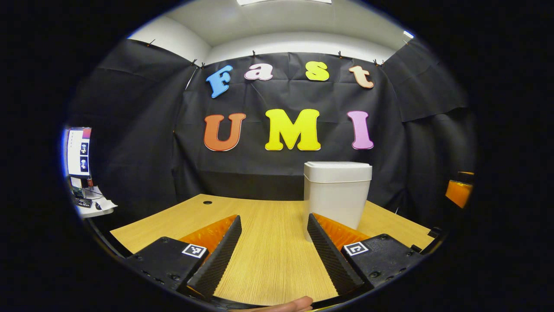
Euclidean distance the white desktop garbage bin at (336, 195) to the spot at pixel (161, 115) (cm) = 108
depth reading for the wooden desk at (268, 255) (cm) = 28
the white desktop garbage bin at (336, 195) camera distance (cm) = 31
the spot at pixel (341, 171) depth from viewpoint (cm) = 30
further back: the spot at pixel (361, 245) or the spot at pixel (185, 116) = spot at pixel (185, 116)
